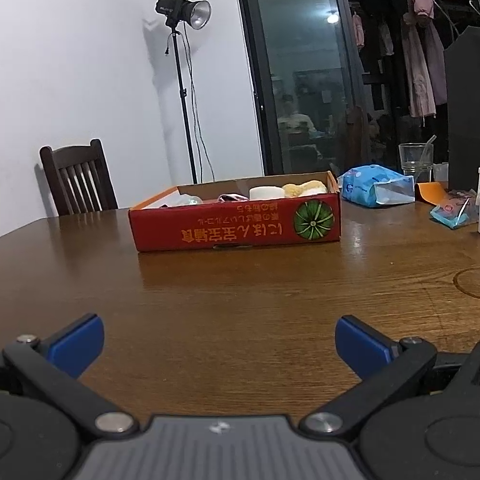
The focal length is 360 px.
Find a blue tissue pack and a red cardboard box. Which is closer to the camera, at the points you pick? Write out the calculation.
Blue tissue pack: at (370, 185), depth ≈ 64.2 cm
Red cardboard box: at (210, 223), depth ≈ 52.5 cm
Compare the depths: 52.5 < 64.2
Answer: red cardboard box
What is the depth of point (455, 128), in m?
0.614
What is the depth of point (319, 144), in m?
2.201
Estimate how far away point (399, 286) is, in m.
0.336
